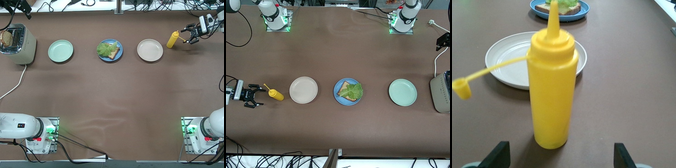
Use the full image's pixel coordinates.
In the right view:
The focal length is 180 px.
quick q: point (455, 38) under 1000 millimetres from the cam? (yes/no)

Yes

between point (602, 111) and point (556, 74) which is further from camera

Point (602, 111)

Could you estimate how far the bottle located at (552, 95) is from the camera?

169 millimetres

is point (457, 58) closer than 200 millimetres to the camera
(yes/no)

No

